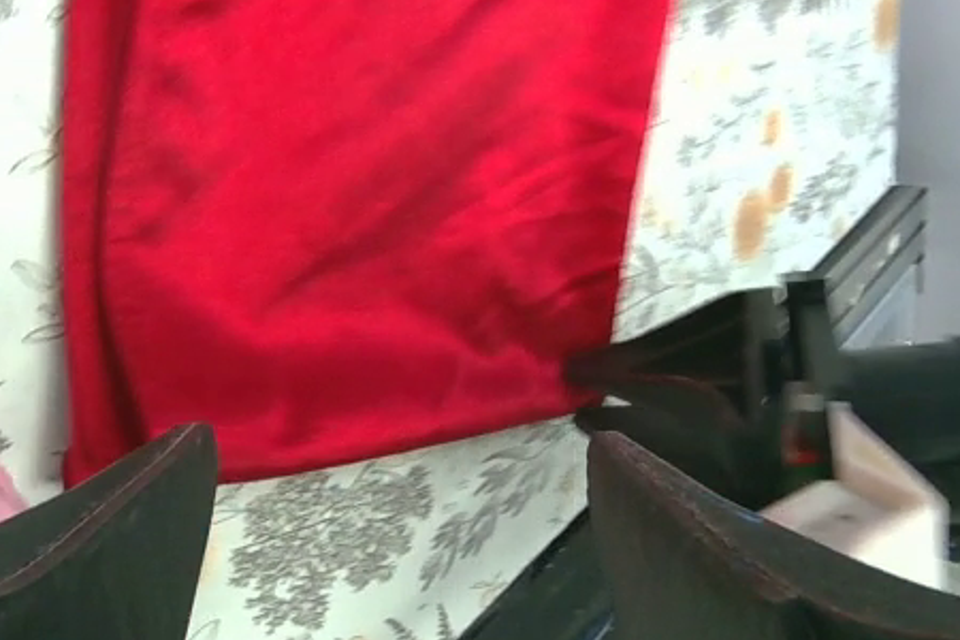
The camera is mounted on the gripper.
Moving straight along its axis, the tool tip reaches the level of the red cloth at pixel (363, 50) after 147 mm.
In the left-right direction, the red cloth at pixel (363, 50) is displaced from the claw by 12 mm to the left.
